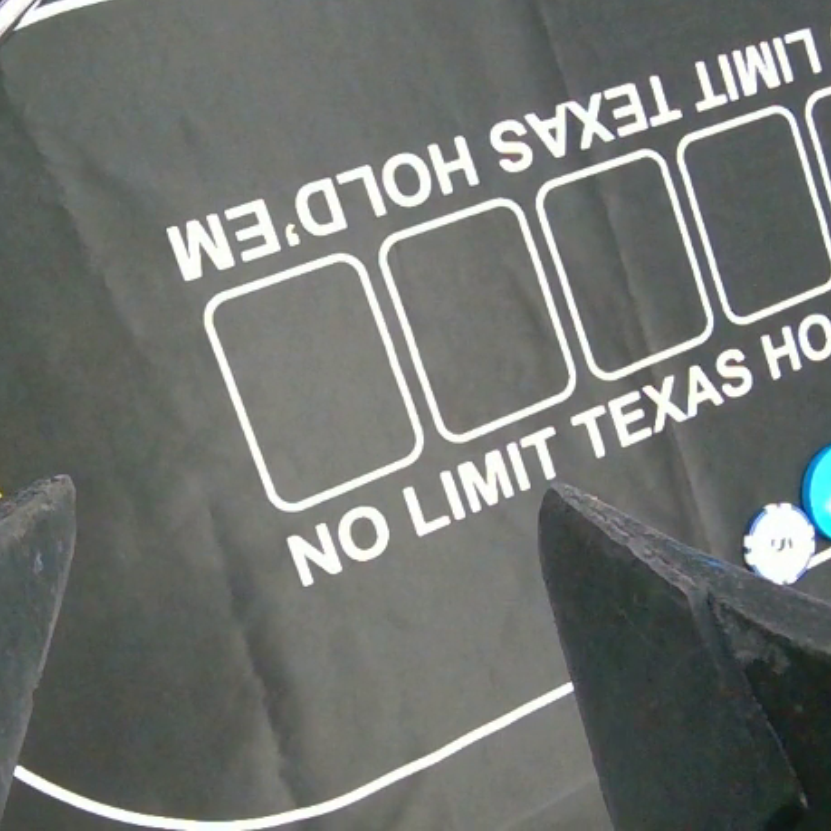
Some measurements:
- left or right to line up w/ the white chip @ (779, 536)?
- Looks like right.
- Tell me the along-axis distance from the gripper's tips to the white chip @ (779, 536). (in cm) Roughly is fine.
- 11 centimeters ahead.
